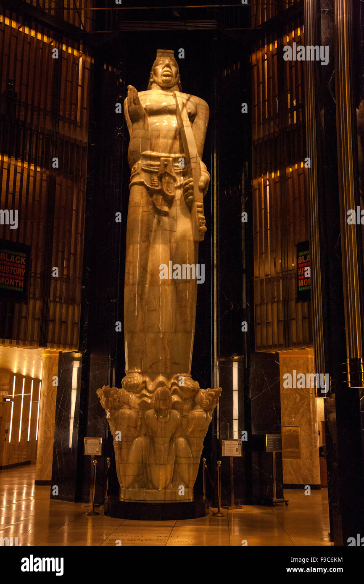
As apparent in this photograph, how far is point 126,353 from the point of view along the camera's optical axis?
1285cm

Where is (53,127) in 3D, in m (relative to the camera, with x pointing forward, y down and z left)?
(16.25, -4.55, 3.55)

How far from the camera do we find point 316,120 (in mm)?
9836

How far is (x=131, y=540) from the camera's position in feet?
30.7

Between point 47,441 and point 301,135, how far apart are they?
11464 millimetres

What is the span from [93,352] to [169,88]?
6808mm

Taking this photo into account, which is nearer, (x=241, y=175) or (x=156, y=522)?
(x=156, y=522)

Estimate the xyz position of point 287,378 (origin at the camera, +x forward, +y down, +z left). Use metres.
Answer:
(18.95, 2.79, -3.40)

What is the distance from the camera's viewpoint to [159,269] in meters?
12.9

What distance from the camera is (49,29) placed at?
54.4 ft

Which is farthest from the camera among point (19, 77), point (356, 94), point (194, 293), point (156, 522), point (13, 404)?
point (13, 404)

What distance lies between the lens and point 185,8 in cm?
1631

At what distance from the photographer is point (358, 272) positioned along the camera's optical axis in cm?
873

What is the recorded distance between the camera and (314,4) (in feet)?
32.8

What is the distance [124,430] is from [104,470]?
286 centimetres

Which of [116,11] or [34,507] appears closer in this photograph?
[34,507]

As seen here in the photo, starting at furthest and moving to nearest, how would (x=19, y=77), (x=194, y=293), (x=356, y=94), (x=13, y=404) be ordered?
(x=13, y=404), (x=19, y=77), (x=194, y=293), (x=356, y=94)

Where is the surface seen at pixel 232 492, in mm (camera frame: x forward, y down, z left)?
(13039, 4440, -1120)

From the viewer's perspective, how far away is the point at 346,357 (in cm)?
876

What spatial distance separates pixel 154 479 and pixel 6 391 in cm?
1371

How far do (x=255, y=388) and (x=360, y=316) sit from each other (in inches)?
267

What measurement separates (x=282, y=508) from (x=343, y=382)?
20.9ft

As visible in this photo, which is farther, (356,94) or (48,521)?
(48,521)
